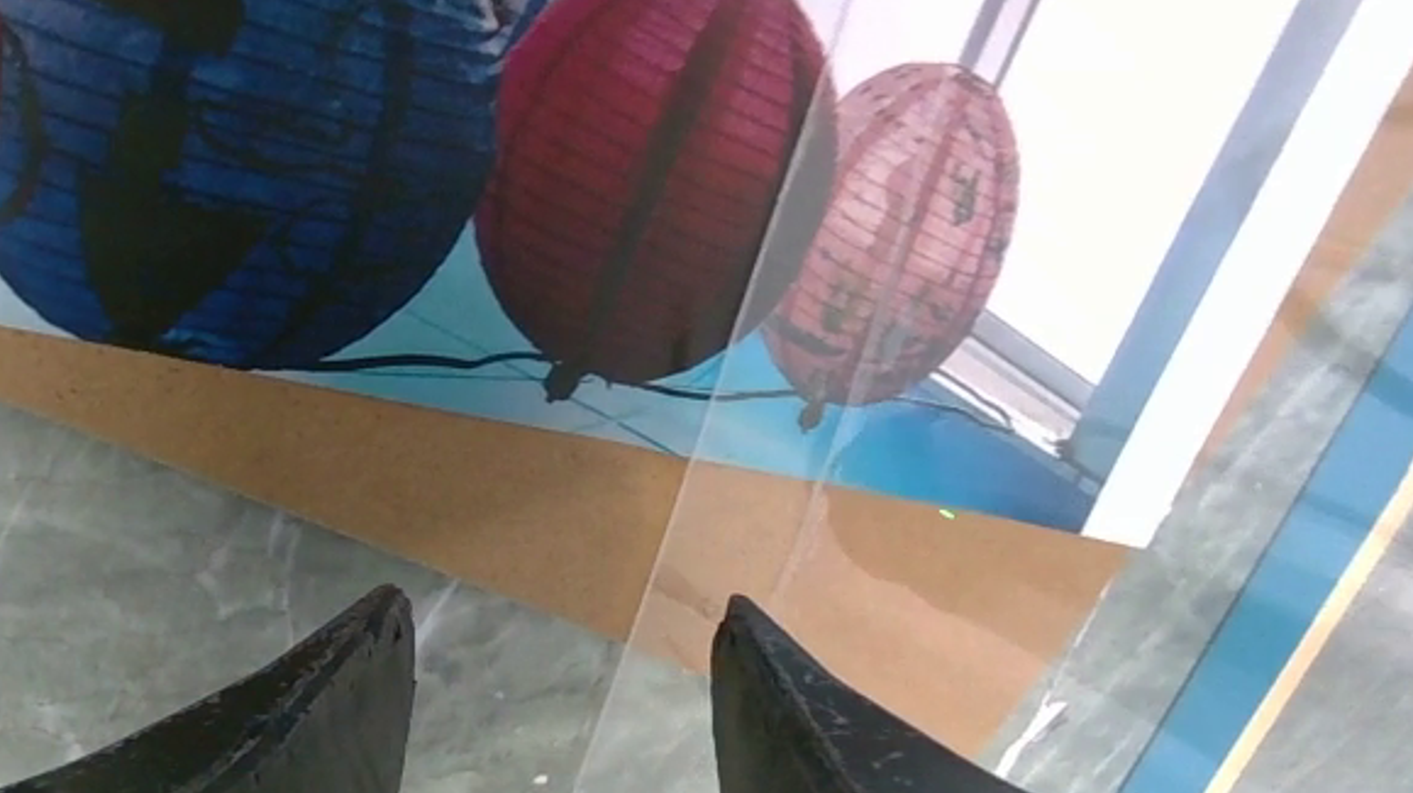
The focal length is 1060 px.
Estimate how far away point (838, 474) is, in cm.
20.2
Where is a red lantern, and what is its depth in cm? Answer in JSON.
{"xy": [884, 303], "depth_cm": 18.7}
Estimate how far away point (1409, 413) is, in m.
0.302
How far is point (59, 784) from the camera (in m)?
0.081
